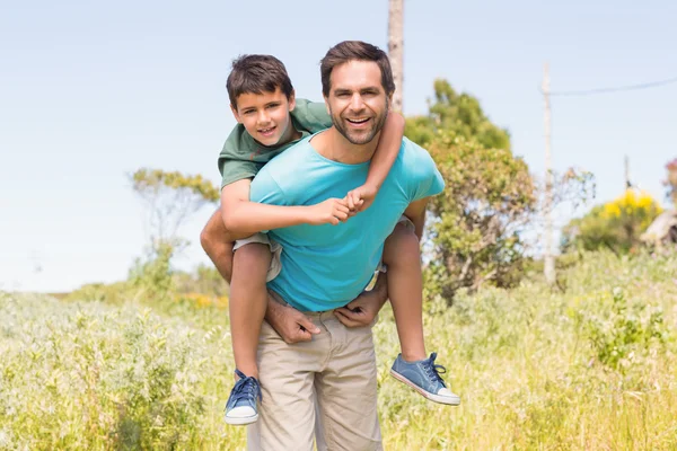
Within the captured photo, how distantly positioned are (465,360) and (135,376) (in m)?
2.89

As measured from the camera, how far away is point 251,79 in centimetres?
288

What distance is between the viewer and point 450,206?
9.52 meters

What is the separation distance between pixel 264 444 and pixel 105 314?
2885 mm

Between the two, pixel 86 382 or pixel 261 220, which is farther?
pixel 86 382

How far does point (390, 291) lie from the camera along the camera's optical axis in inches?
124

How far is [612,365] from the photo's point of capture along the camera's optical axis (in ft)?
17.0

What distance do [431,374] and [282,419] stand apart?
0.63 meters

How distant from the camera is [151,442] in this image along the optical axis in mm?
3980

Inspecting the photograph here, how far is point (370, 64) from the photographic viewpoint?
107 inches

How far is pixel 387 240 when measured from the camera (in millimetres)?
3146

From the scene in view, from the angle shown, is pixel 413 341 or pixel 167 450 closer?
pixel 413 341

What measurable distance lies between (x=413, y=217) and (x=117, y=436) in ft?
6.28

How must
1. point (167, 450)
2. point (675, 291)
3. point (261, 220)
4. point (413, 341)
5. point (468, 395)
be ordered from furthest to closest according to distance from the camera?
point (675, 291) > point (468, 395) > point (167, 450) > point (413, 341) > point (261, 220)

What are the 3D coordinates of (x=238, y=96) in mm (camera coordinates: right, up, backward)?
(-366, 474, -2912)

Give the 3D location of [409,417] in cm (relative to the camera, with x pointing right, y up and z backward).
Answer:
(42, -115, -477)

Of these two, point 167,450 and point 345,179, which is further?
point 167,450

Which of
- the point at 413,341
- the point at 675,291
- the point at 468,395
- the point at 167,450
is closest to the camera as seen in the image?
the point at 413,341

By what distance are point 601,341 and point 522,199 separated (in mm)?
4462

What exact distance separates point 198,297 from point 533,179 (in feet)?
19.3

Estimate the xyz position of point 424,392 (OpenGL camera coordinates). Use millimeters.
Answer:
(341, -663, -3141)

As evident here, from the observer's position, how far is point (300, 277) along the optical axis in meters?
3.02

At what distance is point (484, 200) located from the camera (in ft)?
31.4
